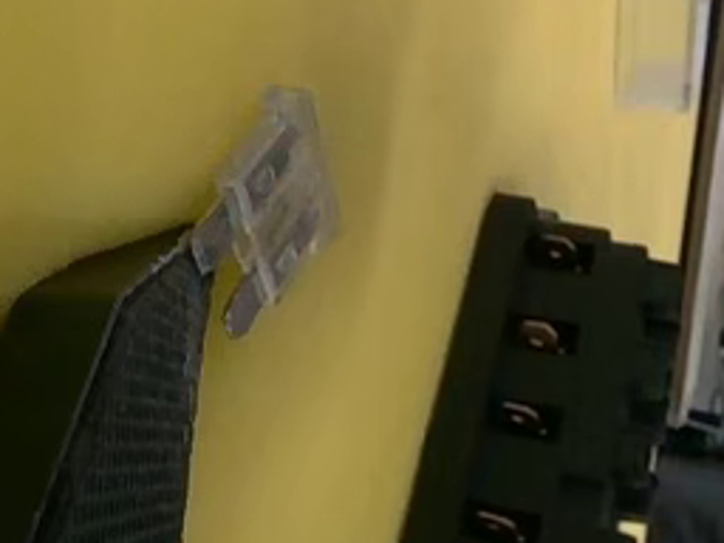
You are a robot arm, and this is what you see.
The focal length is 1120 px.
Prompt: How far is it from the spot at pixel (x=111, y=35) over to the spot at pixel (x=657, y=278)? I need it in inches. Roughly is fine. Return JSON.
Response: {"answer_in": 5}

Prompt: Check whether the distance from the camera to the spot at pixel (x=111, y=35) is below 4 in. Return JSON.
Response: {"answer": true}

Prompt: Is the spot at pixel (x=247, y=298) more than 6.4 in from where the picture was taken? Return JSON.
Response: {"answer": false}

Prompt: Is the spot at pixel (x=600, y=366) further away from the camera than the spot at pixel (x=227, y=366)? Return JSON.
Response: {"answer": true}

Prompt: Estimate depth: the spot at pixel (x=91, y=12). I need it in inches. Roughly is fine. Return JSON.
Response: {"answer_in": 3}

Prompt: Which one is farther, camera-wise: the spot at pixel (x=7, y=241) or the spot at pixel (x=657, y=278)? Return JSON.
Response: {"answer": "spot at pixel (x=657, y=278)"}

